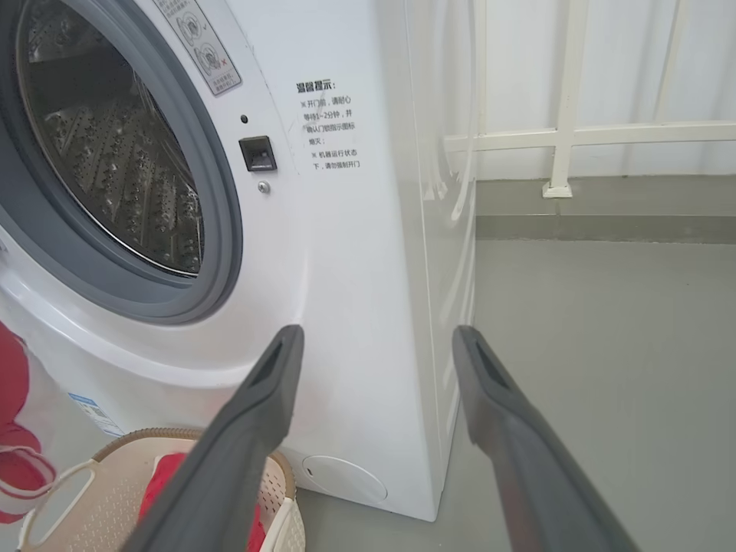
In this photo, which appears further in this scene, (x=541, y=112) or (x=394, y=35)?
(x=541, y=112)

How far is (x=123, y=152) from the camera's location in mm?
565

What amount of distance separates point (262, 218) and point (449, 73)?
199 millimetres

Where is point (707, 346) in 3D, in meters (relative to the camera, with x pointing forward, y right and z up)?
(0.569, 0.526, -0.110)

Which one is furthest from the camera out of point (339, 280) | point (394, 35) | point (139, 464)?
point (139, 464)

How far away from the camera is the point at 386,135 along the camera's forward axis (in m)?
0.187

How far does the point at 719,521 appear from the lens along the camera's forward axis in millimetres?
376

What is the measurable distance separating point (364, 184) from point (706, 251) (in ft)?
2.874

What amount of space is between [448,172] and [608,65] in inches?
27.27

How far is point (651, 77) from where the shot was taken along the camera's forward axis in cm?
75.0

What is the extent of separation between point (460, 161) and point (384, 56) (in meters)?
0.259

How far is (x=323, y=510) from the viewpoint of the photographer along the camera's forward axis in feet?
1.520

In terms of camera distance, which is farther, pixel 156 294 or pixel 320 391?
pixel 156 294

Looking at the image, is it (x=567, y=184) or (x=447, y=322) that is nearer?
(x=447, y=322)

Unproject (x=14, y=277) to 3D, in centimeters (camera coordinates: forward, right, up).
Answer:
(41.9, -40.9, -0.1)

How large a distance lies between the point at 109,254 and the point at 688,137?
3.491 ft

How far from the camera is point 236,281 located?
0.312 m

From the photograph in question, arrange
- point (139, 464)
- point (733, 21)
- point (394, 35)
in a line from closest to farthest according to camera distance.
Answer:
point (394, 35)
point (139, 464)
point (733, 21)

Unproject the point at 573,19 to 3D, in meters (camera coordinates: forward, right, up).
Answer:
(0.706, 0.396, 0.496)

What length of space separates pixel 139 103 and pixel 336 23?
56.2 cm

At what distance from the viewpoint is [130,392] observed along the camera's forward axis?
46.8cm

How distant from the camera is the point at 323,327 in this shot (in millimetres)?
277

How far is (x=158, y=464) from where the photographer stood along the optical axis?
1.516ft
